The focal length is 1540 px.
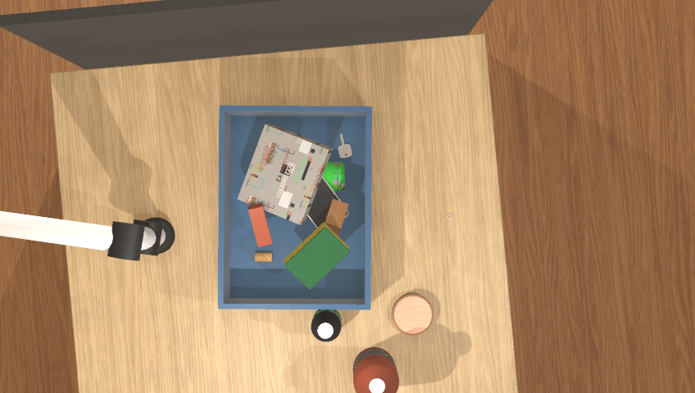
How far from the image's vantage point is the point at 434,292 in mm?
3185

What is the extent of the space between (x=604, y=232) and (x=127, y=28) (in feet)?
4.921

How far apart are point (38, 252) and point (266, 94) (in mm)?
1037

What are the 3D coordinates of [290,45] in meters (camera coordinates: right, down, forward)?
(-0.133, -0.353, 3.584)

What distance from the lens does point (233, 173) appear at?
10.442 ft

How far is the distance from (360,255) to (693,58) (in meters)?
1.238

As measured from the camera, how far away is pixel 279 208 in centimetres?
305.3

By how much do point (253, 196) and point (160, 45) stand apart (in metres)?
0.482

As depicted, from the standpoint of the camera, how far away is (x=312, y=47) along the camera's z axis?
3668 millimetres

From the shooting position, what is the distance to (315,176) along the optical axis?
3.034m

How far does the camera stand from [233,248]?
3.182 m

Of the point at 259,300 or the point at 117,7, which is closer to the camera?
the point at 117,7

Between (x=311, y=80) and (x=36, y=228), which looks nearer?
(x=36, y=228)

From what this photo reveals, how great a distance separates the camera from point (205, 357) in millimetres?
3185

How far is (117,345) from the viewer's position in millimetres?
3185

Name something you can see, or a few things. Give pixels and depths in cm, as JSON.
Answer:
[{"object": "sponge", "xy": [316, 255], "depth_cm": 302.5}, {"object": "key", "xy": [344, 149], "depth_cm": 318.0}]

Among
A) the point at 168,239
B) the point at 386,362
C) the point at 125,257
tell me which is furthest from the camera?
the point at 168,239

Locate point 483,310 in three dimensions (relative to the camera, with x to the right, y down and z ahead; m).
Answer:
(0.283, 0.237, 3.185)
